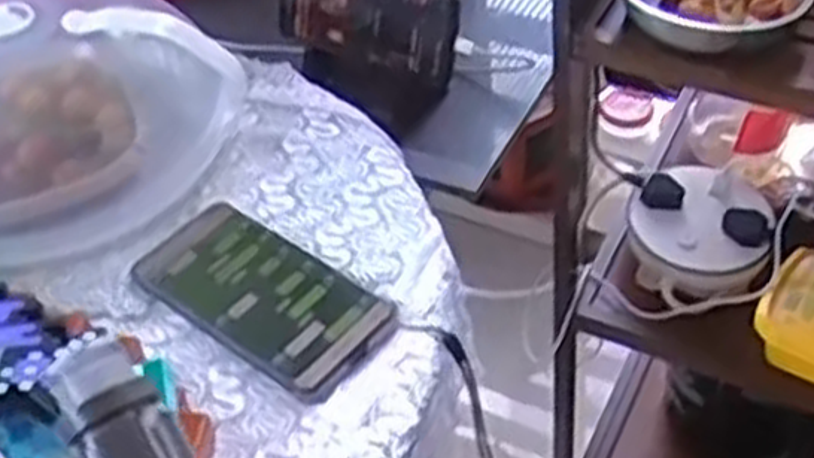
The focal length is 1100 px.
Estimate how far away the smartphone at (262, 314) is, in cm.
62.2
